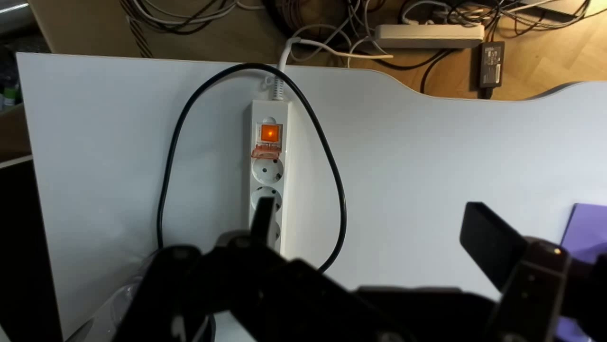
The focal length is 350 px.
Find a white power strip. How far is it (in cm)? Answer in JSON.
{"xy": [395, 36], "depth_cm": 103.0}
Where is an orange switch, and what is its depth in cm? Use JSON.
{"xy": [268, 128], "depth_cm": 42.4}
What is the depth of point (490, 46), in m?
1.074
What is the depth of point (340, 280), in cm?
51.6
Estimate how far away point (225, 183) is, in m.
0.485
